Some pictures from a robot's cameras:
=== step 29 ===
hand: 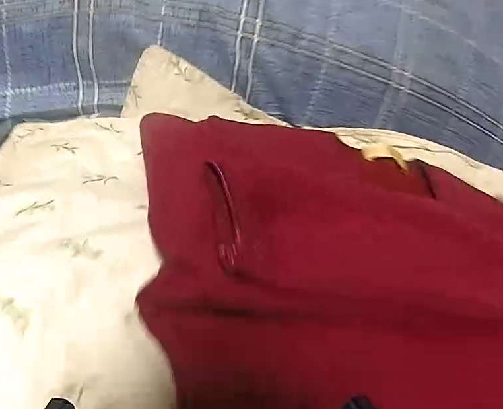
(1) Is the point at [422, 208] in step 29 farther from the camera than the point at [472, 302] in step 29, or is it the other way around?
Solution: The point at [422, 208] in step 29.
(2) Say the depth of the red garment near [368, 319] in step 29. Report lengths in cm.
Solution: 20.1 cm.
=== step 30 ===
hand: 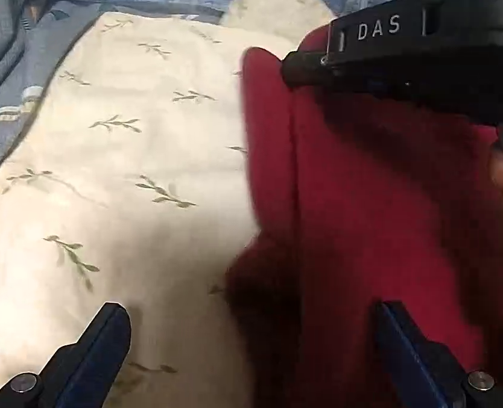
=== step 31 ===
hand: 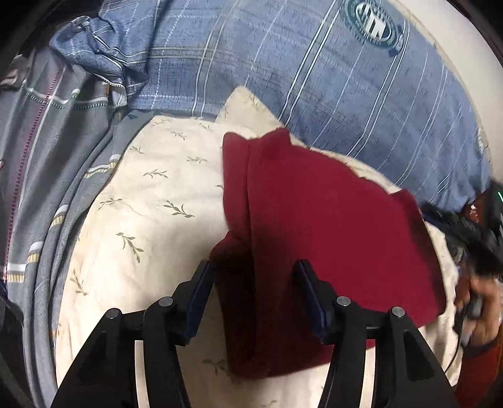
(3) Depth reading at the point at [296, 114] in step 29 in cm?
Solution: 40.5 cm.
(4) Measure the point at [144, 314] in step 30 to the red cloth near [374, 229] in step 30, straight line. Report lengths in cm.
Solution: 9.3 cm.
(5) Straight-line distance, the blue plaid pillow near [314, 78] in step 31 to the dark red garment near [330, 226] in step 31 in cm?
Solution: 24.2 cm.
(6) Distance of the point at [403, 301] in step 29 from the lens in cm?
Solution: 21.1 cm.
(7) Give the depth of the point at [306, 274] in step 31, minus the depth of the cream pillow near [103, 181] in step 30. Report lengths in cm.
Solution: -5.5 cm.
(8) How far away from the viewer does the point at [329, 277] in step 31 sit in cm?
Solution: 12.8 cm.
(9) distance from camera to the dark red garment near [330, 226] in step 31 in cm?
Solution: 14.7 cm.
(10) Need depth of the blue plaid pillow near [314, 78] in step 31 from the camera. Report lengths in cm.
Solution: 23.8 cm.
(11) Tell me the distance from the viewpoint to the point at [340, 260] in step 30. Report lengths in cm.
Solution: 12.7 cm.
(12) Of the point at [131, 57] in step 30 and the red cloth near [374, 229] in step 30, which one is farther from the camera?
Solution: The point at [131, 57] in step 30.
